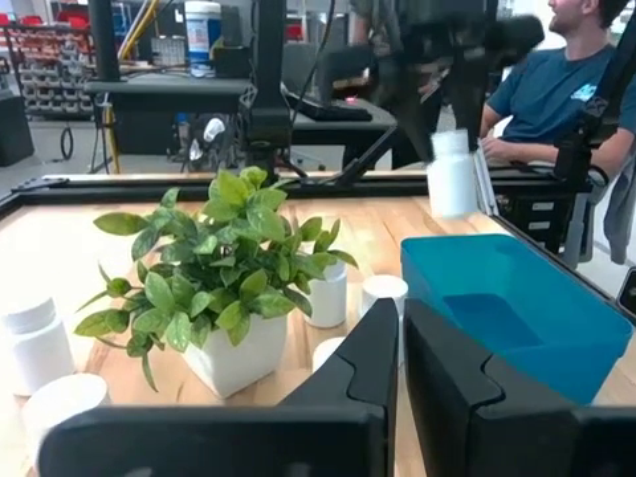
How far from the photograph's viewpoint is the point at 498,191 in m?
0.802

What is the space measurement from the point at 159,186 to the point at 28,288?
31.3 cm

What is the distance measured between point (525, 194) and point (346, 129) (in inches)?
18.91

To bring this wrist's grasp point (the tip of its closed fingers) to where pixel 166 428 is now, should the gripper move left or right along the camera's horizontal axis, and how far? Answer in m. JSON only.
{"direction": "left", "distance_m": 0.034}

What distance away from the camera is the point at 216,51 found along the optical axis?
1.326 metres

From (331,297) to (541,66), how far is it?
3.338 ft

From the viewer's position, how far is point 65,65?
4.009m

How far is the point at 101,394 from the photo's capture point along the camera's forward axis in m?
0.223

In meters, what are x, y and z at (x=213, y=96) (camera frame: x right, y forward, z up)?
(-0.254, 1.094, 0.353)

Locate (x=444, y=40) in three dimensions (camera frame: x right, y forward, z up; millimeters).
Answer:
(96, 314, 149)

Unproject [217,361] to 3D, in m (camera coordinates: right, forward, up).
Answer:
(-0.069, 0.306, -0.085)

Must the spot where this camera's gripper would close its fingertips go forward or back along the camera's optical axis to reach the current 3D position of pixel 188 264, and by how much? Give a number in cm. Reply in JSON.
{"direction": "forward", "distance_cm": 16.2}

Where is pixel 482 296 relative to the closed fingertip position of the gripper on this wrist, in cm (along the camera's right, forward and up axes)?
(16.2, 35.2, -4.4)

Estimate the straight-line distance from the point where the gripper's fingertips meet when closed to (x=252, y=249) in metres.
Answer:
0.170

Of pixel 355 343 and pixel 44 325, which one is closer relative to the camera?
pixel 355 343

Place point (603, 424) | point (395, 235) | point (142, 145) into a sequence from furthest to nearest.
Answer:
1. point (142, 145)
2. point (395, 235)
3. point (603, 424)

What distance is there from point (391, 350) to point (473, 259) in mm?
418

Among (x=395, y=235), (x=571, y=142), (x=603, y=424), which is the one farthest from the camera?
(x=571, y=142)

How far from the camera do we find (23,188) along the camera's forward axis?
0.731 metres

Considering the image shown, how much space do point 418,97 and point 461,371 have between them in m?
0.301

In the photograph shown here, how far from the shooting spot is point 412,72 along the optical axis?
12.66 inches

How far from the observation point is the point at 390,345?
0.077m

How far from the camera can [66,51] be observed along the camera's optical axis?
3.969 m

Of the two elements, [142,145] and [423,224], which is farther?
[142,145]

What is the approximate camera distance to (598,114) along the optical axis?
29.13 inches

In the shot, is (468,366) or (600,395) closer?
(468,366)

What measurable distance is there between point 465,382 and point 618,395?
0.372 m
